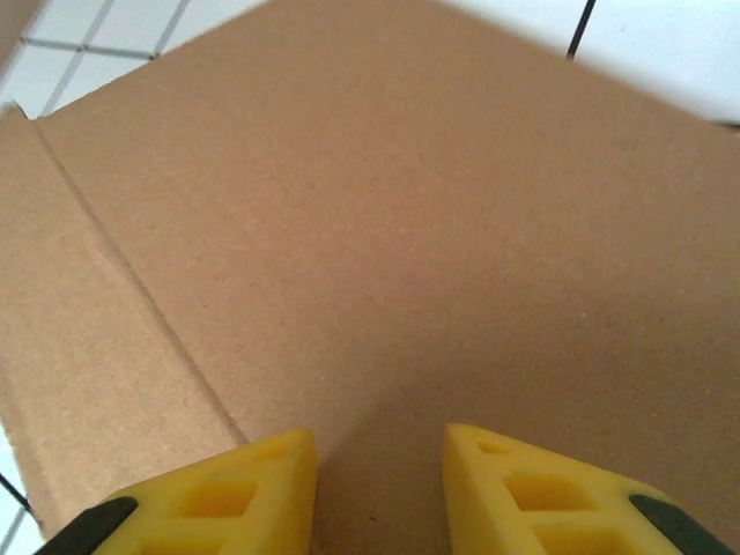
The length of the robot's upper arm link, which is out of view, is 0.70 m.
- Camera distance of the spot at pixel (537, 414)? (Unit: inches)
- 4.0 inches
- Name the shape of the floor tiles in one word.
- Square
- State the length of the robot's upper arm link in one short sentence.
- The robot's upper arm link is 0.70 m long.
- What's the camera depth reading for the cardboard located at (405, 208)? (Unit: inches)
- 5.2 inches
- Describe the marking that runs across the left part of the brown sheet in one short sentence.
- A straight crease runs diagonally across it.
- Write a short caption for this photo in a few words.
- Yellow gripper fingers above flat cardboard
